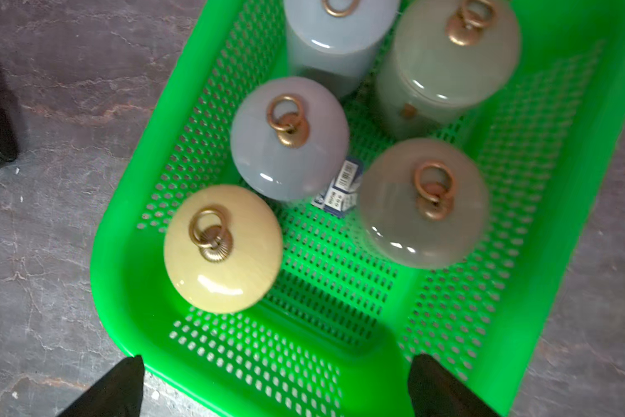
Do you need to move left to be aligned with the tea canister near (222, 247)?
yes
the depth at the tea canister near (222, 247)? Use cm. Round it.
17 cm or so.
